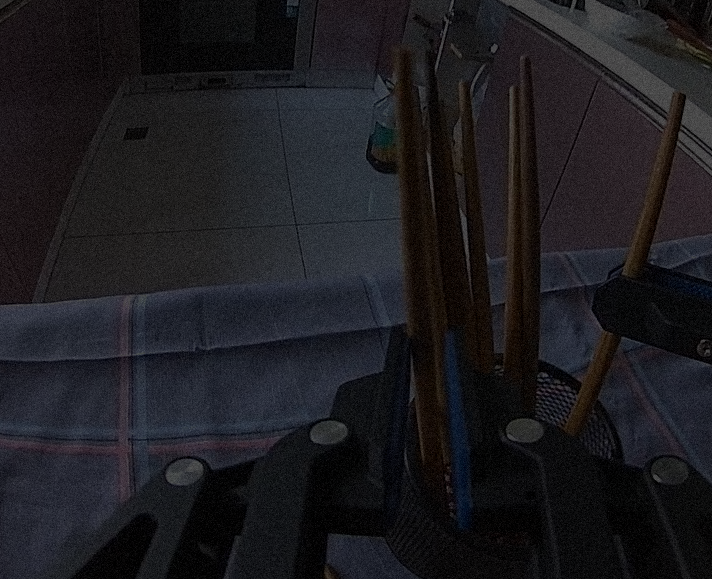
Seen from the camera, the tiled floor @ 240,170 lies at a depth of 164.0 cm.
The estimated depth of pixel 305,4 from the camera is 181.0 cm.
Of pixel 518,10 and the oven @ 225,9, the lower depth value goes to pixel 518,10.
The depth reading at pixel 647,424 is 27.1 cm.
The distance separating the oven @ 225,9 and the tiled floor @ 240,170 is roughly 81.1 cm.
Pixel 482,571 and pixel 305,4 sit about 215.2 cm from each other.
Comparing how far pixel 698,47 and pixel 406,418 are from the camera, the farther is pixel 698,47.
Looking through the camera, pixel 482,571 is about 18.4 cm away.
